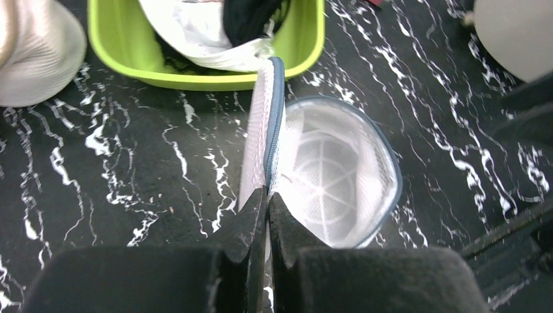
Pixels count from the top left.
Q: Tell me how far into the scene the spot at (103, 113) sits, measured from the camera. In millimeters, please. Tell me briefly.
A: Relative to the camera, the spot at (103, 113) sits at a depth of 376mm.
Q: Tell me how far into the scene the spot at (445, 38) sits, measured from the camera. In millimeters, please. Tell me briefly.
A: Relative to the camera, the spot at (445, 38) sits at a depth of 462mm.
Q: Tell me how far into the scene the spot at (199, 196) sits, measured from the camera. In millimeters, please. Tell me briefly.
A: Relative to the camera, the spot at (199, 196) sits at a depth of 371mm.
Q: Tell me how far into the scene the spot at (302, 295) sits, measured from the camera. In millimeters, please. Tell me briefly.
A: Relative to the camera, the spot at (302, 295) sits at a depth of 31mm.
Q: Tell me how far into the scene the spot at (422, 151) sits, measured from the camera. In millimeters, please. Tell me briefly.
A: Relative to the camera, the spot at (422, 151) sits at a depth of 420mm.
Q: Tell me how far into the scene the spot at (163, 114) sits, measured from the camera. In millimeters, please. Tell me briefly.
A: Relative to the camera, the spot at (163, 114) sits at a depth of 385mm.
